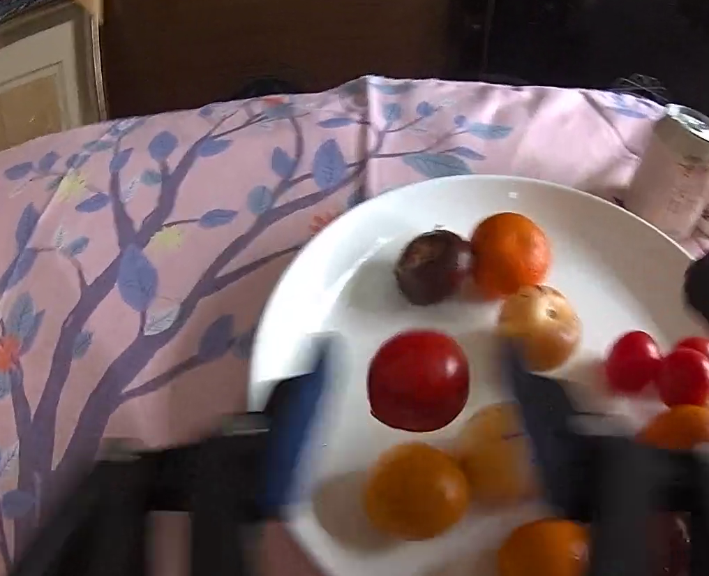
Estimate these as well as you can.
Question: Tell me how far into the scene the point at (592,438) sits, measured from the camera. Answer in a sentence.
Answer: From the lens, the point at (592,438) is about 71 mm away.

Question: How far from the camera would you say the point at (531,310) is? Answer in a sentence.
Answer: Relative to the camera, the point at (531,310) sits at a depth of 178 mm.

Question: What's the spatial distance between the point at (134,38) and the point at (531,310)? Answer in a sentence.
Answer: Going straight from the point at (134,38) to the point at (531,310) covers 966 mm.

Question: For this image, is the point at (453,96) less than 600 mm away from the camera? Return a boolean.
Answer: True

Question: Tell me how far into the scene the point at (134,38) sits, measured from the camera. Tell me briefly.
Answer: The point at (134,38) sits 736 mm from the camera.

